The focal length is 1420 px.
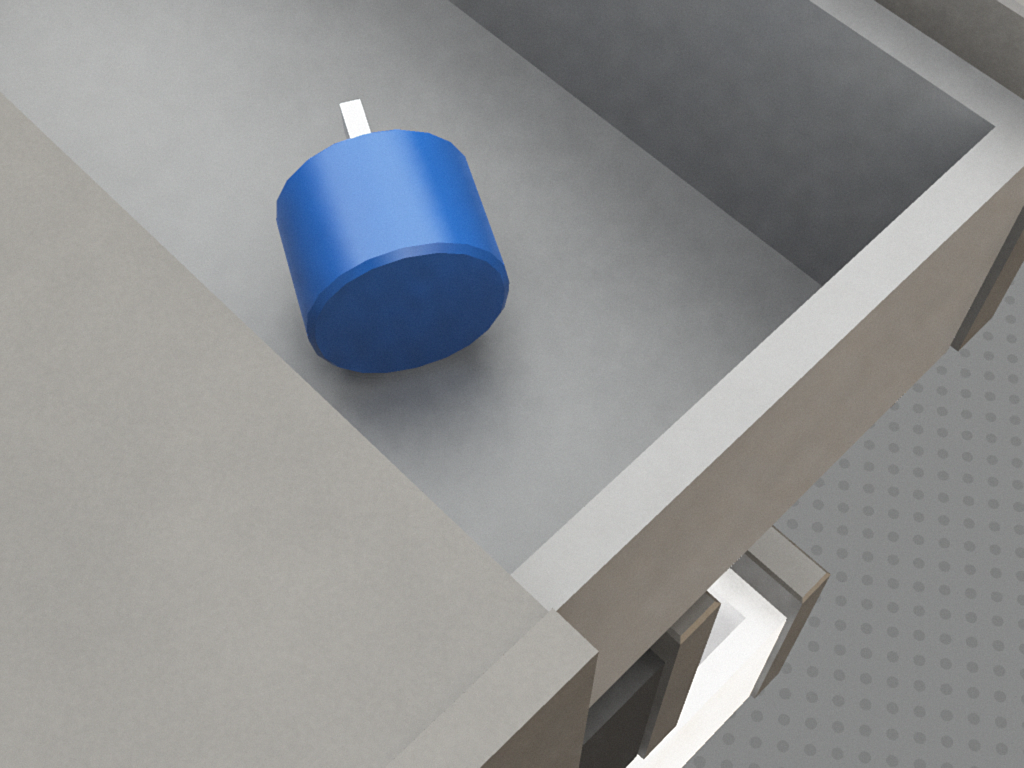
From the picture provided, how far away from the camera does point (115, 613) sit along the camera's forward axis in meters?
0.165

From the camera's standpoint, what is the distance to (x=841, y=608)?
68.2cm

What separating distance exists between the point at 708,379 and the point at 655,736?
96mm

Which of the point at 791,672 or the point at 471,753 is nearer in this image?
the point at 471,753

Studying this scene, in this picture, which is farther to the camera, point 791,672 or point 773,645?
point 791,672

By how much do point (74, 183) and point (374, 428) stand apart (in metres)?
0.100

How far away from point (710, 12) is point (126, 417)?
146 millimetres

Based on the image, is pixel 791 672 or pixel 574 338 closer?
pixel 574 338

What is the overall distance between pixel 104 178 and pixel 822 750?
18.07 inches

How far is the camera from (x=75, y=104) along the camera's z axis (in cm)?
32.3

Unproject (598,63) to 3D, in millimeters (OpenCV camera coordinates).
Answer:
(19, -69, 309)

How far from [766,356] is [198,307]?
3.27 inches

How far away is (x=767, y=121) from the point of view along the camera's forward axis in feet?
0.910

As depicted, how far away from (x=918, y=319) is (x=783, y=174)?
0.050m

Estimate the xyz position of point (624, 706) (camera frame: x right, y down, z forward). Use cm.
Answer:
(2.3, 6.5, 28.6)

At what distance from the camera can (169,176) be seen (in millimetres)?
313

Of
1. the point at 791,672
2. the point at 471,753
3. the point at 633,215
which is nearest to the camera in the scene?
the point at 471,753

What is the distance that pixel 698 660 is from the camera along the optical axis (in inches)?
12.05

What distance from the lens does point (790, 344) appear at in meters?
0.212

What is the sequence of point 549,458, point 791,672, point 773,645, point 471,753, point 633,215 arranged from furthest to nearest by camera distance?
point 791,672
point 773,645
point 633,215
point 549,458
point 471,753

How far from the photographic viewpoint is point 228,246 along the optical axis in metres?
0.304

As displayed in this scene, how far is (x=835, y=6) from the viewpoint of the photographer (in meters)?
0.246

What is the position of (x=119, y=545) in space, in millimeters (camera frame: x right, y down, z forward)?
(-47, 19, 169)
